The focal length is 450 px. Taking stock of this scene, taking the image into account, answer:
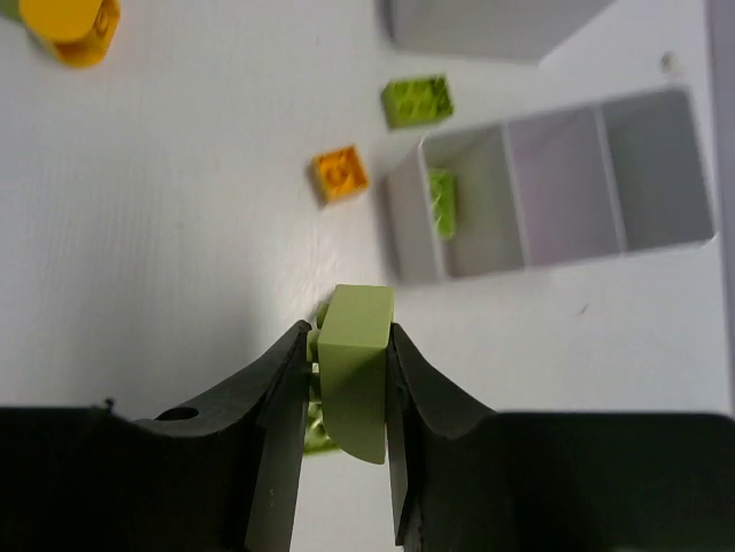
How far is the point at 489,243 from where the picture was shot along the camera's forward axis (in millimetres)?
300

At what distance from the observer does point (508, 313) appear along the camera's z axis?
0.365 m

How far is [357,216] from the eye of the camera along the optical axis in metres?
0.336

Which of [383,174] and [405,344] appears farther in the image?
[383,174]

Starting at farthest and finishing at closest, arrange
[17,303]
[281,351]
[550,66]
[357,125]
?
[550,66]
[357,125]
[17,303]
[281,351]

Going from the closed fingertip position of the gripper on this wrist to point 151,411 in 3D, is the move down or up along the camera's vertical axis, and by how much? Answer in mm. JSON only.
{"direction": "down", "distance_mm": 66}

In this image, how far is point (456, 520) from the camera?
4.6cm

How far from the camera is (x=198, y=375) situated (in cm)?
29.6

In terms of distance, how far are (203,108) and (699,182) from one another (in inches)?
12.50

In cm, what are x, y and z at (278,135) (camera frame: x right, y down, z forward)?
(-6.5, -10.7, 32.5)

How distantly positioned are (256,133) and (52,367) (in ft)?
0.658

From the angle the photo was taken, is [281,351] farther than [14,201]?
No

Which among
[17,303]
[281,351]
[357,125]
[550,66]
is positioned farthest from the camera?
[550,66]

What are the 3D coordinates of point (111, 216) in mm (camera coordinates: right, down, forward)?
(-166, -43, 290)

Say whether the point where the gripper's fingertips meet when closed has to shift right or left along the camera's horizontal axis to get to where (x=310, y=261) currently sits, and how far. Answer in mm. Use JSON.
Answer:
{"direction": "left", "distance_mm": 35}

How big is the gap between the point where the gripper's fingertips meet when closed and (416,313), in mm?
199

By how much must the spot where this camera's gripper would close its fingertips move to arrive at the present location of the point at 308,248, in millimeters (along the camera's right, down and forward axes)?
(-36, -41, 175)

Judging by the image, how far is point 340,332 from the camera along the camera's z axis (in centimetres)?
12.4

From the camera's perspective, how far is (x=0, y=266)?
27.0 cm

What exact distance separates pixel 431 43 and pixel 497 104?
0.077 meters

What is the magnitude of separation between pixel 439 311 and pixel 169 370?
19.6 cm

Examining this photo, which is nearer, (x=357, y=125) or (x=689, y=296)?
(x=357, y=125)

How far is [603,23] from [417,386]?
1.551 feet

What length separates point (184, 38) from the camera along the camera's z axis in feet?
1.023

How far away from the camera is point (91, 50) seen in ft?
0.933

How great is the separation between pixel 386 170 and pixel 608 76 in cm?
24.5

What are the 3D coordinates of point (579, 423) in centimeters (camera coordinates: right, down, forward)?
(1.6, 1.1, 3.4)
